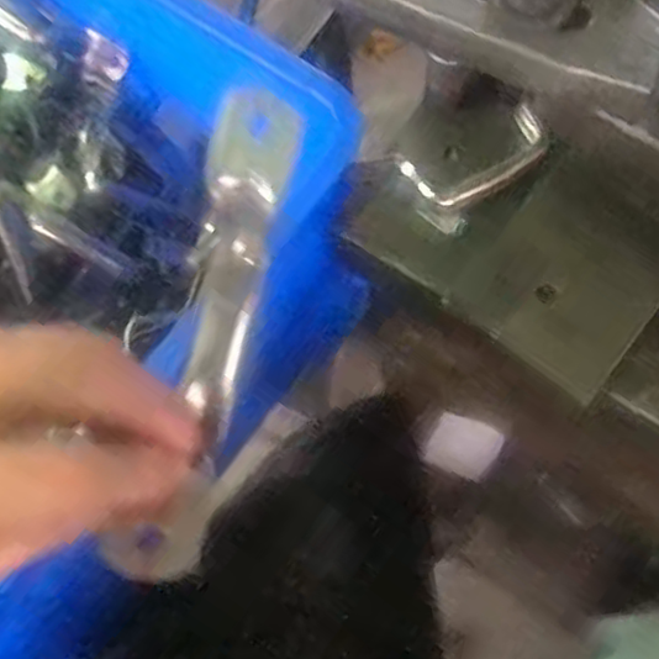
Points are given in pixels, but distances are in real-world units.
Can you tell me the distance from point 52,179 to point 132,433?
33.5 centimetres

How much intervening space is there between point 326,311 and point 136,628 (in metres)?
0.213

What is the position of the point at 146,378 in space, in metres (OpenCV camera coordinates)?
(-0.043, 0.012, 0.196)

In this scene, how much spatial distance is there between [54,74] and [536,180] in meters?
0.290

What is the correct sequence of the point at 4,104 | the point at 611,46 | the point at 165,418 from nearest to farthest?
the point at 165,418 → the point at 611,46 → the point at 4,104

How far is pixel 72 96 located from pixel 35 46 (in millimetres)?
35

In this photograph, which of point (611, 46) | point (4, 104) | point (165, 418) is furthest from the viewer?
point (4, 104)

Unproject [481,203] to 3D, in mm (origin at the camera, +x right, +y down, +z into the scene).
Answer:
(76, -62, 381)

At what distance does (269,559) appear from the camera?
18.85 inches

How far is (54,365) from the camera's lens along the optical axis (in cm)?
18.4

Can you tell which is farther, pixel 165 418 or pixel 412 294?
pixel 412 294

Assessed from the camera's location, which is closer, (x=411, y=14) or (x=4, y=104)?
(x=411, y=14)

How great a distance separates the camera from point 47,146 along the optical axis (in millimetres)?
495

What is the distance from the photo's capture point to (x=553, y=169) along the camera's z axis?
37.7 centimetres

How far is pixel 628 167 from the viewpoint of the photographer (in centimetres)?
36.8

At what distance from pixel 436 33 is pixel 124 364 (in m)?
0.240

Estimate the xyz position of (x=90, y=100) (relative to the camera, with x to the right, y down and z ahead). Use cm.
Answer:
(-13.9, -13.6, 49.9)

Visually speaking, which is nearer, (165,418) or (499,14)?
(165,418)

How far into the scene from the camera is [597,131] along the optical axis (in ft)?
1.213

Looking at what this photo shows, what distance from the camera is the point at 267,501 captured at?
50.2cm

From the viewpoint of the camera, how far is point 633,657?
50.9cm

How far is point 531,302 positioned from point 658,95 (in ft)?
0.373

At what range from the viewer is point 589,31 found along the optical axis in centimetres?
34.9
